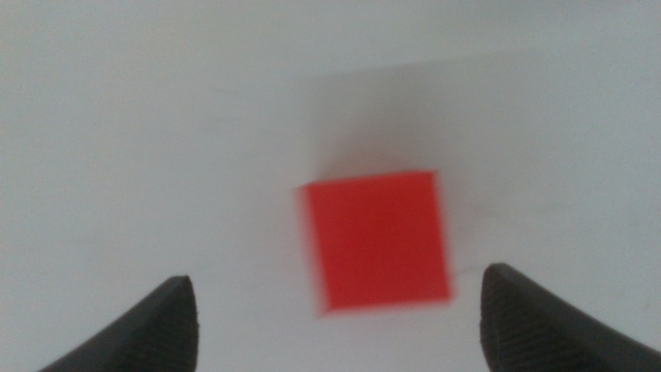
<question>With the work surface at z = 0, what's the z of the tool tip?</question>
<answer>I'd estimate 101 mm.</answer>
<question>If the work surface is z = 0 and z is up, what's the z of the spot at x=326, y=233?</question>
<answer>It's 40 mm up.</answer>
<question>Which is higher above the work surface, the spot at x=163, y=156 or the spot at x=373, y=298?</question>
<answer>The spot at x=373, y=298 is higher.</answer>
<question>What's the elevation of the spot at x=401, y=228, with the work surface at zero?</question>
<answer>It's 41 mm up.</answer>
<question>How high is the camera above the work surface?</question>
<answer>It's 217 mm up.</answer>
